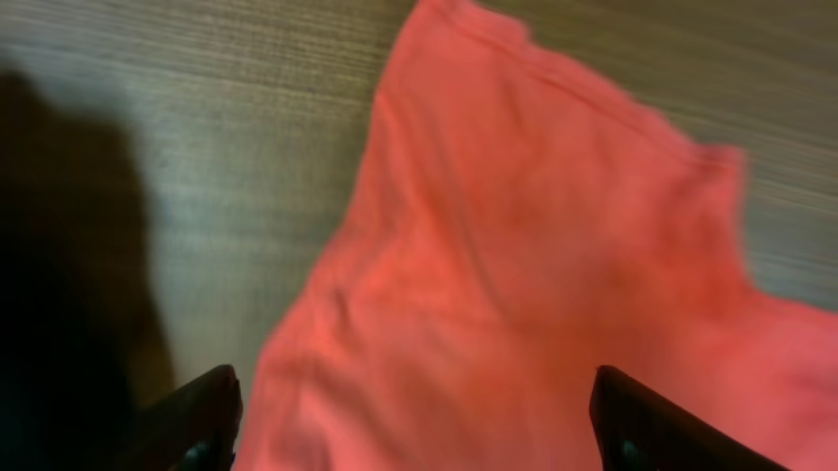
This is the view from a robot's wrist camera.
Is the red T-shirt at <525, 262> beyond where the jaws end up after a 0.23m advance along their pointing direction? nope
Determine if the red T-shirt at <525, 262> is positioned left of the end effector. nope
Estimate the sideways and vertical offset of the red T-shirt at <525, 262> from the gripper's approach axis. right by 0.052m, down by 0.029m
